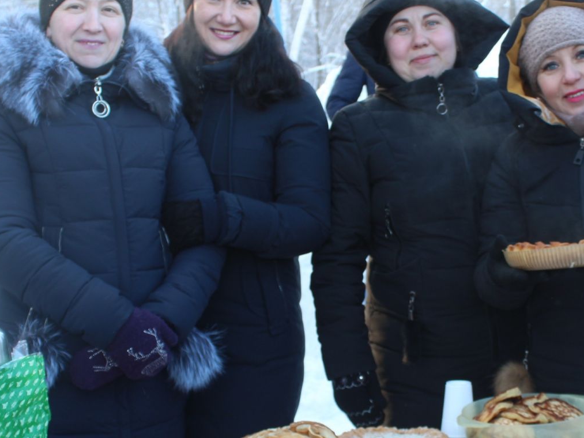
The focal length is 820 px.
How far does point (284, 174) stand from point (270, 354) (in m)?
0.56

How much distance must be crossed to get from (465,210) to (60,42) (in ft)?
4.17

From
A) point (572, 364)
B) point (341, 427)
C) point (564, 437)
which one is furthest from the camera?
point (341, 427)

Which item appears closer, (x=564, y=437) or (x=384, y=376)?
(x=564, y=437)

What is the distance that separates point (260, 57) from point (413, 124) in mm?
523

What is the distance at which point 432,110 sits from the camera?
2.58 m

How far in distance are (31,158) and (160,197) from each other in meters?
0.35

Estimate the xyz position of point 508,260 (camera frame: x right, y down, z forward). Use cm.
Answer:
(54, 10, 199)

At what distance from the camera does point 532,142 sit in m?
2.28

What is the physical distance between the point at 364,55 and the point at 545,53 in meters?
0.65

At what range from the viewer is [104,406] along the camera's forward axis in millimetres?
2221

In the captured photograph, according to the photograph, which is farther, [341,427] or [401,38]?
[341,427]

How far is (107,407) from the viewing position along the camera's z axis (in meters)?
2.22

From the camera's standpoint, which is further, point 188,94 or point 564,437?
point 188,94

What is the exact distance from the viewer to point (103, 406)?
7.29 feet

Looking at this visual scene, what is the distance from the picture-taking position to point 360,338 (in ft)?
7.92

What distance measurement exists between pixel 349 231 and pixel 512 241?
1.72 ft

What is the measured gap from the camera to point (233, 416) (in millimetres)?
2512

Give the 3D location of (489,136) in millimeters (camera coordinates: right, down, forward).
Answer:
(629, -262, 2564)

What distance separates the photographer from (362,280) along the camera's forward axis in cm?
253

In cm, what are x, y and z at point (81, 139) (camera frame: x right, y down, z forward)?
(-56, -21, 227)

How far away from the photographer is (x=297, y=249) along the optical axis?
2.45m

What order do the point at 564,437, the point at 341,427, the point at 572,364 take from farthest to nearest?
the point at 341,427 > the point at 572,364 > the point at 564,437
